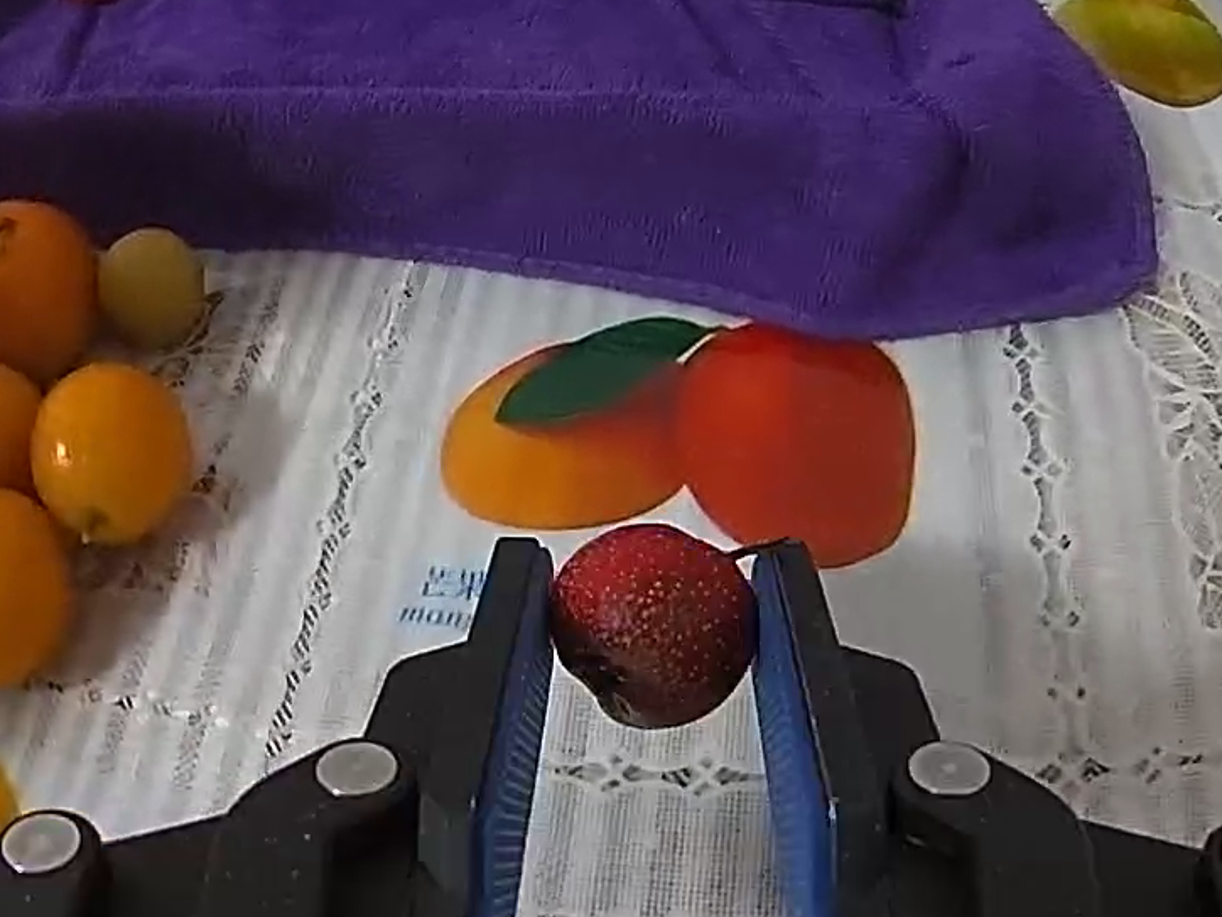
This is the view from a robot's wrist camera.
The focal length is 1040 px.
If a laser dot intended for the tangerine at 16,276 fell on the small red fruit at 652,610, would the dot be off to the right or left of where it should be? Right.
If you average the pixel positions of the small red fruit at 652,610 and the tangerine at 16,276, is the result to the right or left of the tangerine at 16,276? Right.
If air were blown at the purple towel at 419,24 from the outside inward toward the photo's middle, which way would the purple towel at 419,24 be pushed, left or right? Right.
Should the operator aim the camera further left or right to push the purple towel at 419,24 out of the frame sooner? Right.
